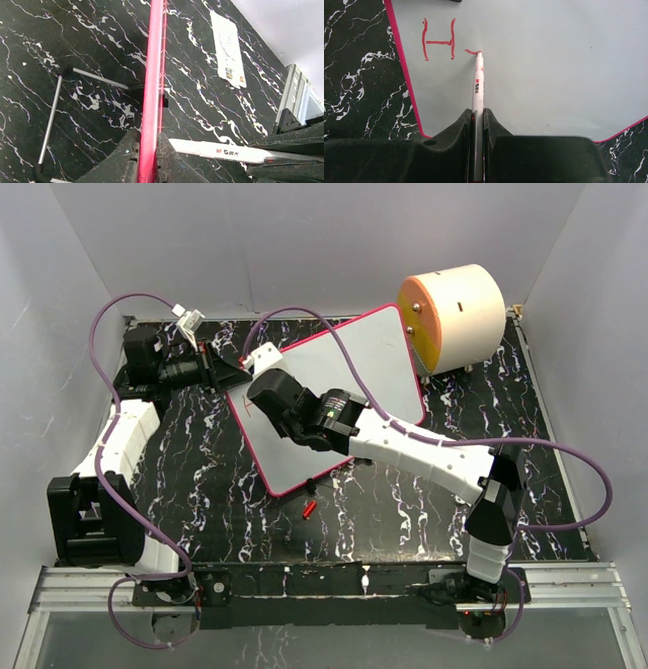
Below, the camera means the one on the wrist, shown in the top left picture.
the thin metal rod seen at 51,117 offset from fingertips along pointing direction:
14.6 cm
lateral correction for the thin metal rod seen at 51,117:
Left
